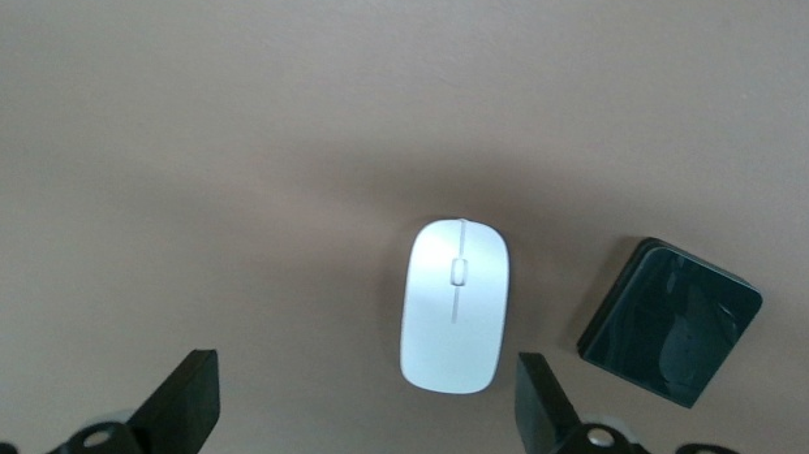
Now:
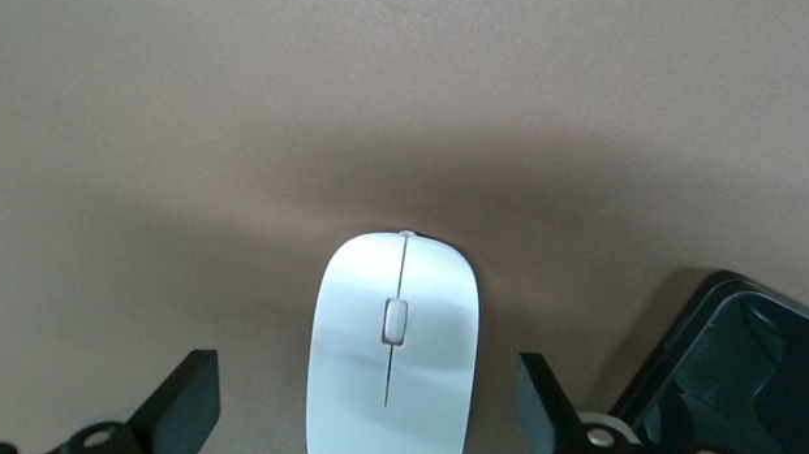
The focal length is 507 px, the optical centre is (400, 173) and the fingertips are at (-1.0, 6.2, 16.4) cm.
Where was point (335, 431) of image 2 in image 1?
[420, 342]
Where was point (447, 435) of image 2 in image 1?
[490, 337]
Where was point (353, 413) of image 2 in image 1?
[432, 329]
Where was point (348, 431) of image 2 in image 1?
[429, 341]
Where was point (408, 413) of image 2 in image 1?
[467, 325]
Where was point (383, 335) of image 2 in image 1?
[451, 280]
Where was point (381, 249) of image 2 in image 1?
[448, 229]
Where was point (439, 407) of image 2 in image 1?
[486, 321]
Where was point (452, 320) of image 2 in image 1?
[493, 271]
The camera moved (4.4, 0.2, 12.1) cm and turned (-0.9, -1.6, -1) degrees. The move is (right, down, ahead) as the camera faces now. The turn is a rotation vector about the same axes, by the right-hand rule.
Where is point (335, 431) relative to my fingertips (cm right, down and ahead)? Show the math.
Match in image 1: (420, 342)
Lens distortion: small
With the camera's turn undone = (420, 342) rotated by (0.9, 1.6, 1) degrees = (431, 334)
Parallax in y = 334 − 431 = -97 px
Pixels from centre = 334 − 173 = 161 px
Depth = (focal length × move down − pixels from centre × move ahead) ÷ parallax = (507 × 0.2 − 161 × 12.1) ÷ (-97) = (101.4 − 1948.1) ÷ (-97) = -1846.7 ÷ (-97) = 19.0 cm
Right of the camera = (x − centre x) × depth ÷ focal length = (335 − 400) × 19.0 ÷ 507 = -2.4 cm
Down from the camera = (y − centre y) × depth ÷ focal length = (431 − 173) × 19.0 ÷ 507 = 9.7 cm
Offset = (right, down, depth) − fingertips = (-2.4, 9.7, 19.0) − (-1.0, 6.2, 16.4) = (-1.4, 3.5, 2.6) cm
Is that point where the fingertips would close? no
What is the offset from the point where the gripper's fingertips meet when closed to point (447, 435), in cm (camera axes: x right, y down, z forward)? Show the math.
Match in image 1: (490, 337)
Lens distortion: small
With the camera's turn undone = (490, 337) rotated by (0.9, 1.6, 1) degrees = (501, 331)
Parallax in y = 331 − 435 = -104 px
Pixels from centre = 331 − 173 = 158 px
Depth = (focal length × move down − pixels from centre × move ahead) ÷ parallax = (507 × 0.2 − 158 × 12.1) ÷ (-104) = (101.4 − 1911.8) ÷ (-104) = -1810.4 ÷ (-104) = 17.4 cm
Right of the camera = (x − centre x) × depth ÷ focal length = (447 − 400) × 17.4 ÷ 507 = 1.6 cm
Down from the camera = (y − centre y) × depth ÷ focal length = (435 − 173) × 17.4 ÷ 507 = 9.0 cm
Offset = (right, down, depth) − fingertips = (1.6, 9.0, 17.4) − (-1.0, 6.2, 16.4) = (2.6, 2.8, 1.0) cm
Is that point where the fingertips would close? no
